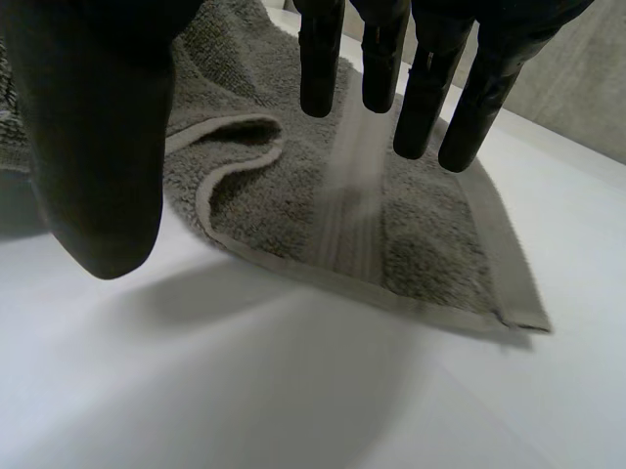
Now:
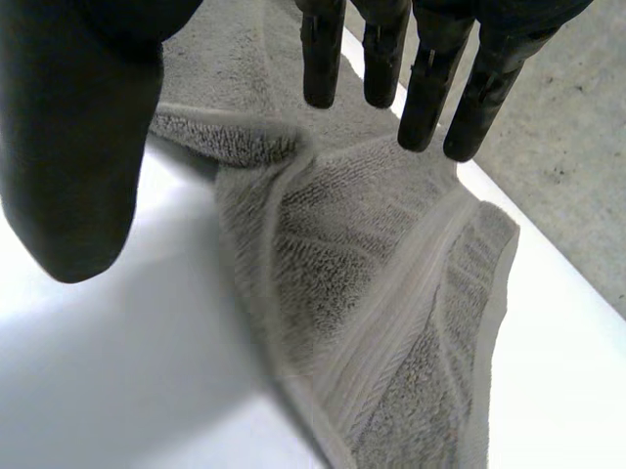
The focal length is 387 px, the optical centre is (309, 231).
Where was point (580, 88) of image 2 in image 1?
out of view
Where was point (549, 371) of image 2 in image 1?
out of view
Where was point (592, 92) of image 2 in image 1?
out of view
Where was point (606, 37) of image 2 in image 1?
out of view
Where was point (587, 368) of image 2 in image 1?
out of view
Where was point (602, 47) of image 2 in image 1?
out of view
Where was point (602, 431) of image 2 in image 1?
out of view
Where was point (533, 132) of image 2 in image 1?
out of view
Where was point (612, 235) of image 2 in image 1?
out of view
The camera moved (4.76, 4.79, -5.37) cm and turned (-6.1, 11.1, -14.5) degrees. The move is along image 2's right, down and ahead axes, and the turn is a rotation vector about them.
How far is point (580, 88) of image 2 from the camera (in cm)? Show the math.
Same point in image 1: out of view, so can't triangulate
Depth by eye ≈ 53.2 cm
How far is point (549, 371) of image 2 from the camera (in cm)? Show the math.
Same point in image 1: out of view, so can't triangulate
Depth by eye ≈ 36.2 cm
